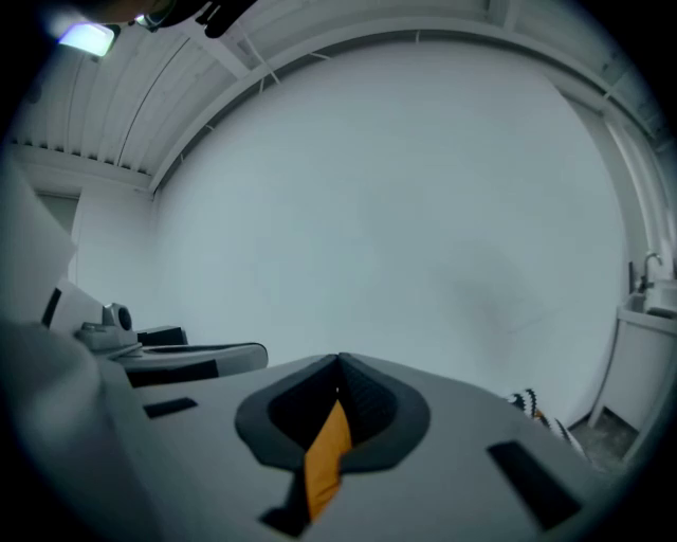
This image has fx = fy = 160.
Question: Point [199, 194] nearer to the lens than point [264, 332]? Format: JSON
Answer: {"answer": false}

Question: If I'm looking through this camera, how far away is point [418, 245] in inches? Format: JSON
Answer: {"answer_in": 19.2}

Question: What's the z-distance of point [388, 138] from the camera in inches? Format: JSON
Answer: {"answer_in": 19.7}

